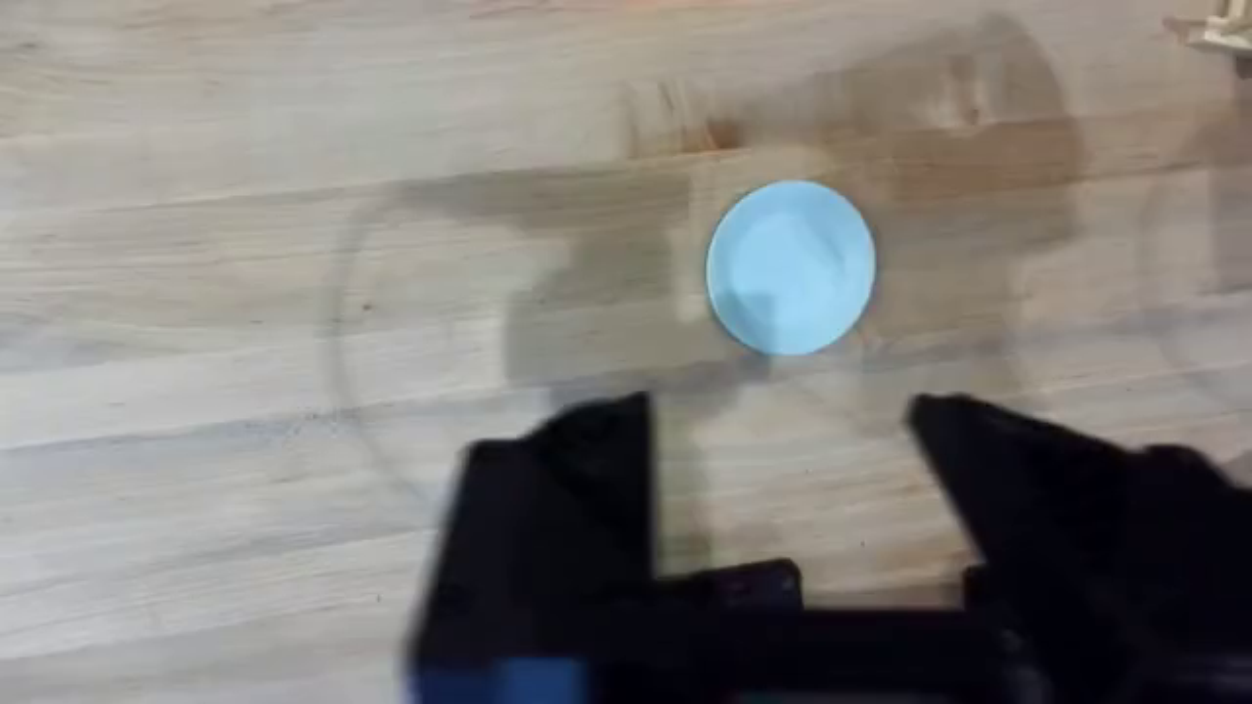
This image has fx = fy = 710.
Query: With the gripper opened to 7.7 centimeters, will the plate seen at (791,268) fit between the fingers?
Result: No.
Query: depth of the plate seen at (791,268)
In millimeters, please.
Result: 475 millimeters.
